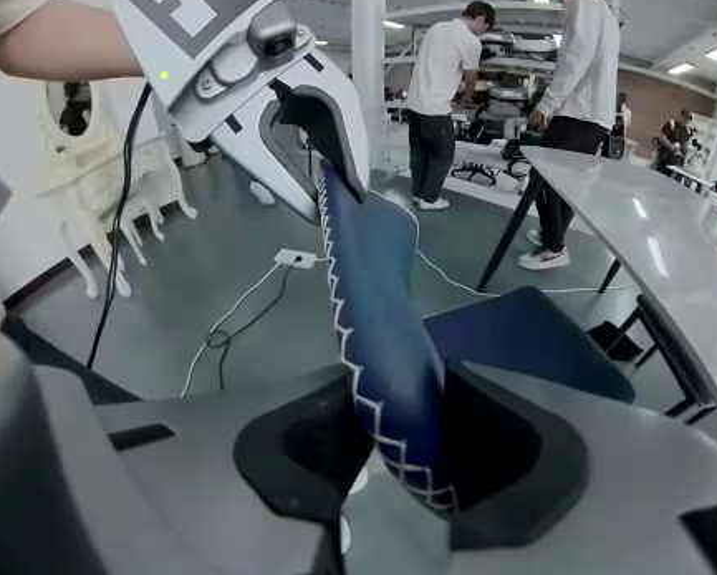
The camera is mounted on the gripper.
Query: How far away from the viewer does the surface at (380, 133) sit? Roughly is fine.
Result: About 237 cm
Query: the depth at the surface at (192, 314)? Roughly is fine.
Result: About 131 cm
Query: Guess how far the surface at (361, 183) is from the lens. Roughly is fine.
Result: About 18 cm
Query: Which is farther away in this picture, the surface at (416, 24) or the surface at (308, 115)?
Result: The surface at (416, 24)
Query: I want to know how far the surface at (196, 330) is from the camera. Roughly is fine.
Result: About 123 cm
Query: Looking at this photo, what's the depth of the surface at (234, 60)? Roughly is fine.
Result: About 11 cm
